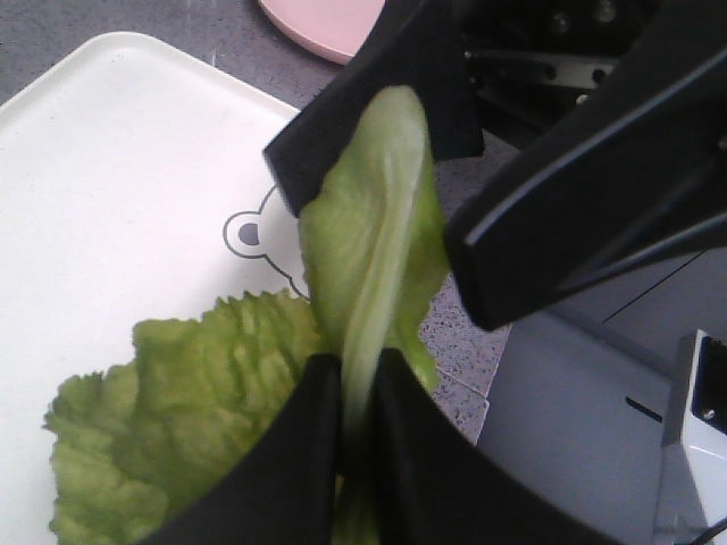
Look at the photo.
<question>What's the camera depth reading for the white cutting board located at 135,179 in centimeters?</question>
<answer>35.6 cm</answer>
